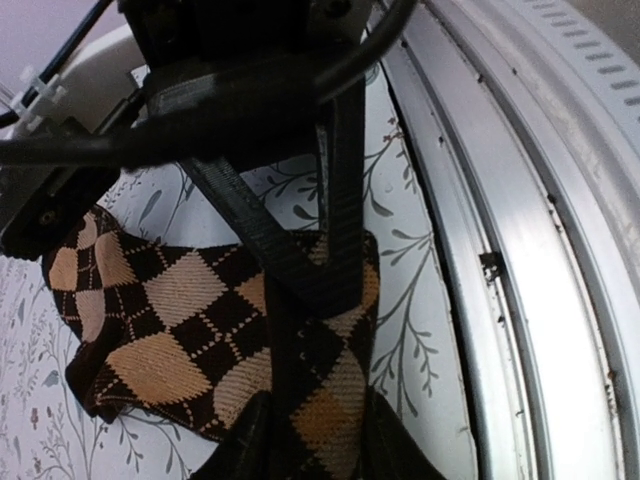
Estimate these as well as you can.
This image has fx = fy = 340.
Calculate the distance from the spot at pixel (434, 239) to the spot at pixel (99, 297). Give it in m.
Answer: 0.165 m
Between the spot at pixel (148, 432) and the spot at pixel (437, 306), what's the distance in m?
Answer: 0.134 m
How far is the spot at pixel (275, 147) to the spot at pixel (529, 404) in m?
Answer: 0.116 m
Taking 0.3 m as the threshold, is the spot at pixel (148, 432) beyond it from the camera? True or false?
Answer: false
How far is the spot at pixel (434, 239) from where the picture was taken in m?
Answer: 0.116 m
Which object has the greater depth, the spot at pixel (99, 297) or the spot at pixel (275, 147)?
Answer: the spot at pixel (99, 297)
